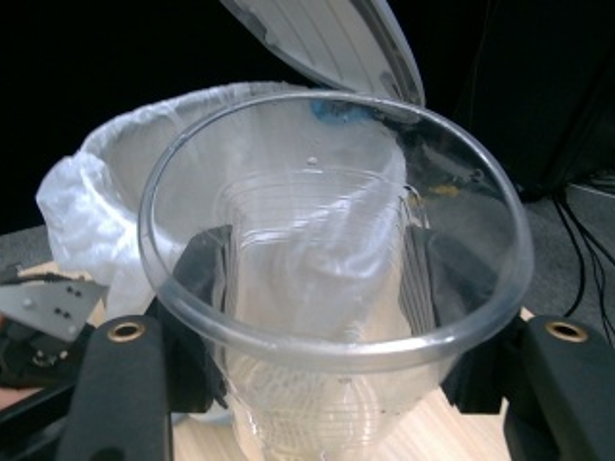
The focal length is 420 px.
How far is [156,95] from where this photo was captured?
1.082 metres

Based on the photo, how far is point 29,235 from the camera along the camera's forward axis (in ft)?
4.619

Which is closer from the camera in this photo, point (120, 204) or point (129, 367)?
point (129, 367)

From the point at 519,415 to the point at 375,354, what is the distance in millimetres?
31

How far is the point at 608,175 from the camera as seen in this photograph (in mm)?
1880

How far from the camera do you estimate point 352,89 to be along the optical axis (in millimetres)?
320

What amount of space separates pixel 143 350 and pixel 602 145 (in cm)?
202.1

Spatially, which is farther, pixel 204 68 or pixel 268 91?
pixel 204 68

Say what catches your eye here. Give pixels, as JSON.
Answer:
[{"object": "cup", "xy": [337, 289]}]

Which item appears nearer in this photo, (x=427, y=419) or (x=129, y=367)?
(x=129, y=367)

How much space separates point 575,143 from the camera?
59.49 inches

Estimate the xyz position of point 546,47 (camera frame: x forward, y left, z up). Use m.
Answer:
(1.367, -0.757, 0.584)

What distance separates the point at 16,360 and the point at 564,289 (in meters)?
1.503

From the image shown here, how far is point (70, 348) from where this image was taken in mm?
310

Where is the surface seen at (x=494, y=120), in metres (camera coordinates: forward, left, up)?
(1.618, -0.704, 0.418)

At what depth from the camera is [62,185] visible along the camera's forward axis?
0.878 feet

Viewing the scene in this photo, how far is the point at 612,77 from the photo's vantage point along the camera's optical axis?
4.342 feet

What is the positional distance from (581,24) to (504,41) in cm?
21.3
